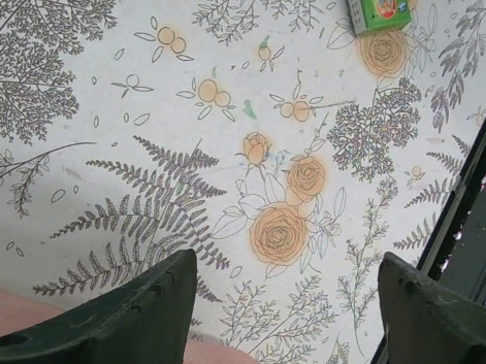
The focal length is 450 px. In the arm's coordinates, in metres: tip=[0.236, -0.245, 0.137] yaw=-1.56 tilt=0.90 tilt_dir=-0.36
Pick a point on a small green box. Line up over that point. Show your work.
Small green box: at (390, 15)
Where the gripper would land: (199, 226)
Offset right in the picture ≈ 0.118 m
Offset up in the picture ≈ 0.134 m
Picture right, in the arm's axes = (cos(yaw), sin(yaw)) = (cos(-1.56), sin(-1.56)) = (0.011, -1.000)
Picture up, in the arm's axes = (-sin(yaw), cos(yaw)) = (1.000, 0.011)
Move = offset right · picture right + offset up · picture up = 0.118 · (0.011, -1.000) + 0.134 · (1.000, 0.011) = (0.135, -0.117) m
Target = tip + move = (0.236, -0.245) + (0.135, -0.117) = (0.371, -0.362) m
Length of the move = √(0.135² + (-0.117)²) = 0.179 m
Lined up before the move (within 0.02 m)? 0.179 ≥ 0.02, so no
